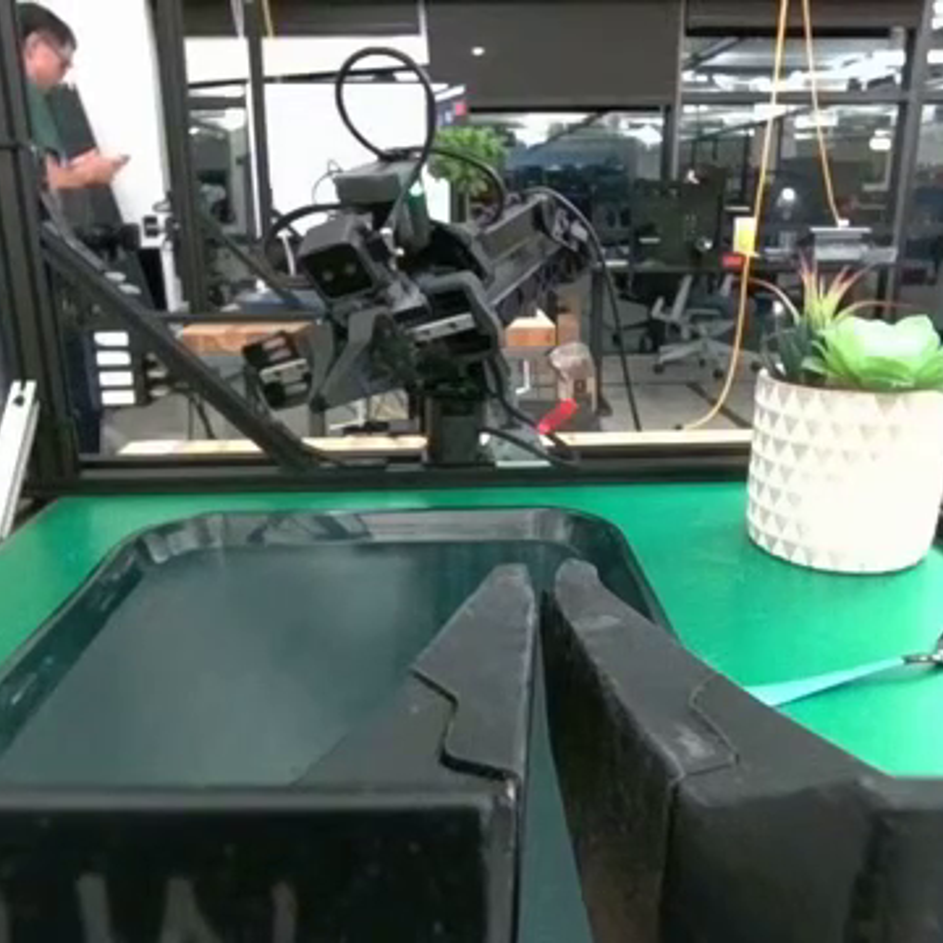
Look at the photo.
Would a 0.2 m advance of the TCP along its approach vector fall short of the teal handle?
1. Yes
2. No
1
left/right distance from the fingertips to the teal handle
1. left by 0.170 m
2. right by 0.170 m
2
